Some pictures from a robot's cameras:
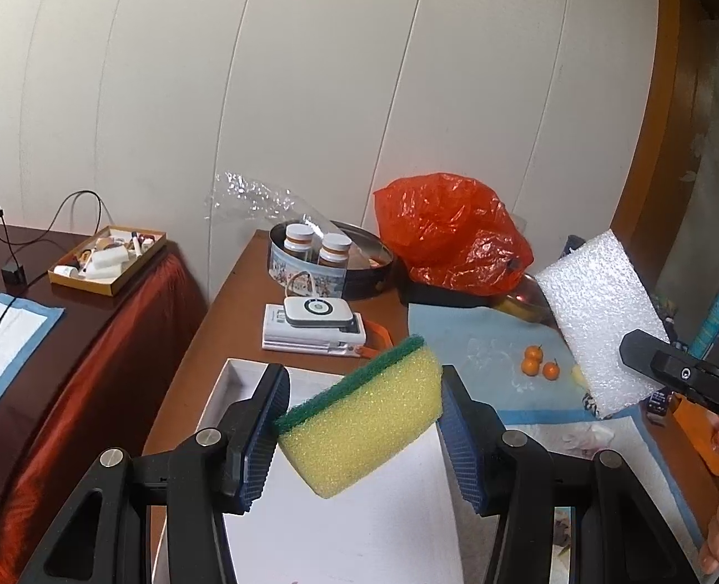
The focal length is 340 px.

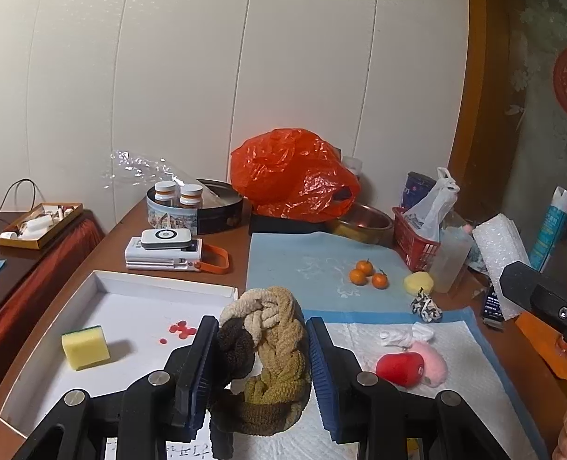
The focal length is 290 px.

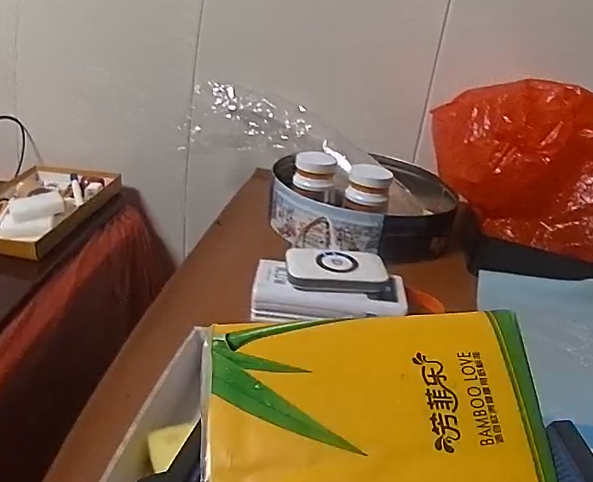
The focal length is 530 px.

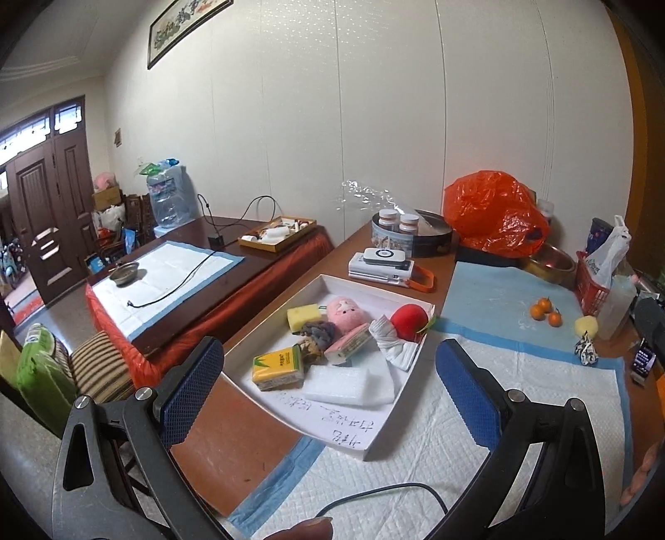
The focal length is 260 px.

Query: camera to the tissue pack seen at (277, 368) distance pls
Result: Its depth is about 340 millimetres.
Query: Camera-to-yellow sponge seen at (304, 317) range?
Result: Maybe 449 millimetres.
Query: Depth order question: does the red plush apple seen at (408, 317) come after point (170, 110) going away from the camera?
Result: no
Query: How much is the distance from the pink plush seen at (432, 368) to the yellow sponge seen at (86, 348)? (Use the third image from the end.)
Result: Straight line: 462 millimetres.
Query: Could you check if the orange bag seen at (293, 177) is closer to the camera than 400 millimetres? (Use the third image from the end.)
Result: no
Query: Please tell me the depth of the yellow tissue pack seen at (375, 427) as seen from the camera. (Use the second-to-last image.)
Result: It's about 95 millimetres away.
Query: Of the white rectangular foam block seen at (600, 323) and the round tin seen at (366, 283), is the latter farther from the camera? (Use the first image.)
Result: yes
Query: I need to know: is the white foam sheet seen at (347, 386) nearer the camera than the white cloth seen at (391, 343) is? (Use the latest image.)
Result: yes
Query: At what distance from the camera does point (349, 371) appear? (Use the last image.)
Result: About 332 millimetres from the camera.
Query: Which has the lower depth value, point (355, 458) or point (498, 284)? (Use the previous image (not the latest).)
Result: Point (355, 458) is nearer the lens.
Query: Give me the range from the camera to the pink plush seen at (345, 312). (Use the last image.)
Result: Looks like 437 millimetres.
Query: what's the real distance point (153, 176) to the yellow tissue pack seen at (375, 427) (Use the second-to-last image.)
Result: About 912 millimetres, straight-line.
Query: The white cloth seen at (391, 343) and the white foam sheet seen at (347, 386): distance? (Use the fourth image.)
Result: I'd say 97 millimetres.
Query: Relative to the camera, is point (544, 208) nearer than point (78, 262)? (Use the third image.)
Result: yes
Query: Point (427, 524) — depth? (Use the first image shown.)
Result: Close to 287 millimetres.
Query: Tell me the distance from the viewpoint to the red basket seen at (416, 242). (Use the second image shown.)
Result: Close to 636 millimetres.
